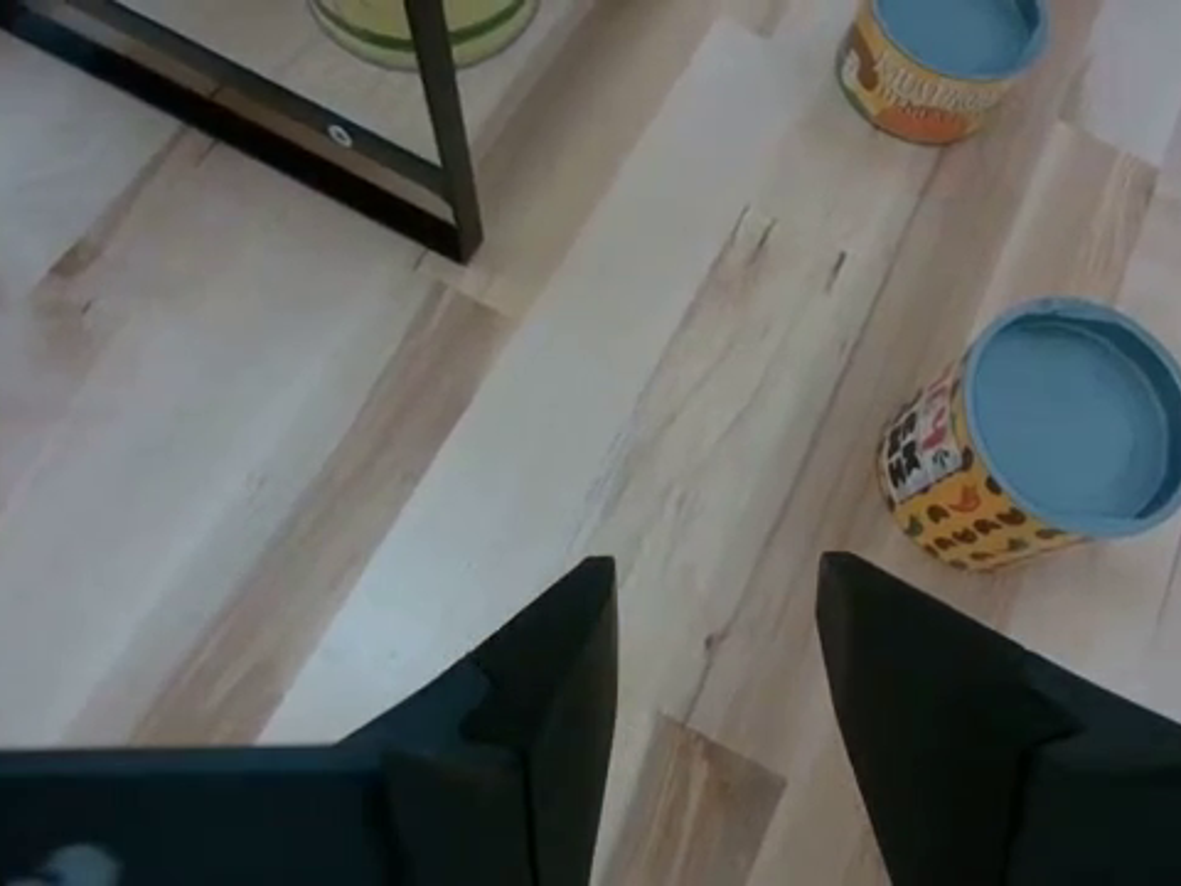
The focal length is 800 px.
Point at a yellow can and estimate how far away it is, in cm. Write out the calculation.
Position in the image: (1044, 446)
Endpoints: (1007, 313), (1064, 545)
Apparent span = √((1064 − 1007)² + (545 − 313)²) = 239 px
True span ≈ 6.1 cm
Depth = focal length × true span ÷ apparent span = 800 × 6.1 ÷ 239 = 20.4 cm
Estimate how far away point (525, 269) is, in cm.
25.8
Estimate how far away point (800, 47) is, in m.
0.299
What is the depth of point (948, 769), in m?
0.070
